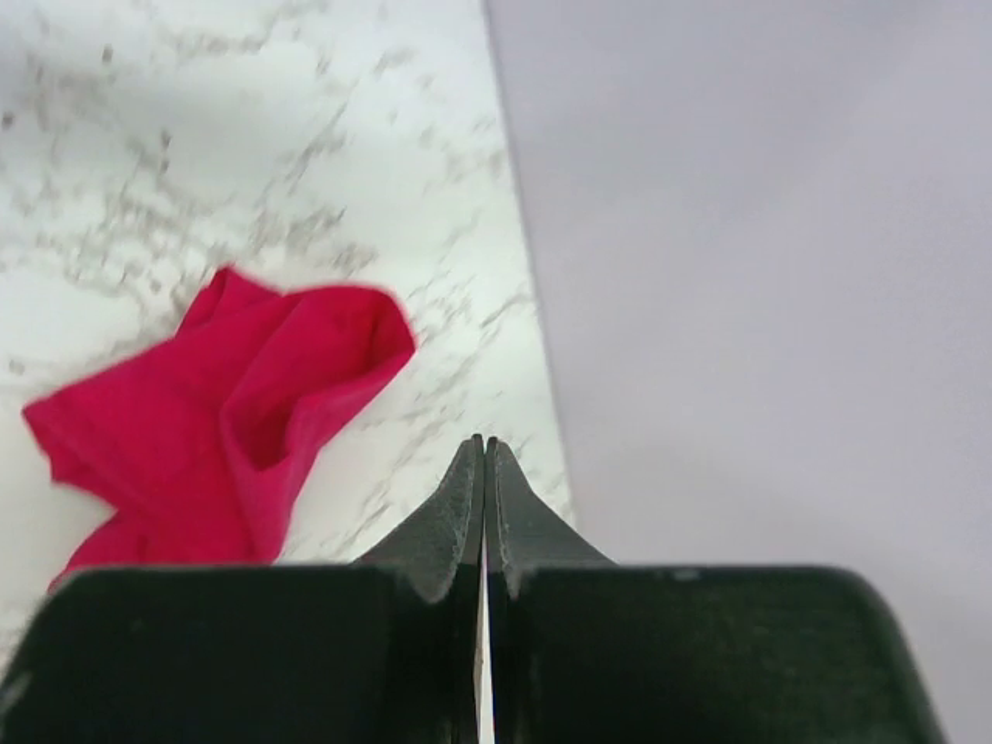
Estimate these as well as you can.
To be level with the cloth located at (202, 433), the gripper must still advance 14.5 cm.
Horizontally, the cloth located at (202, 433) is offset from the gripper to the left.
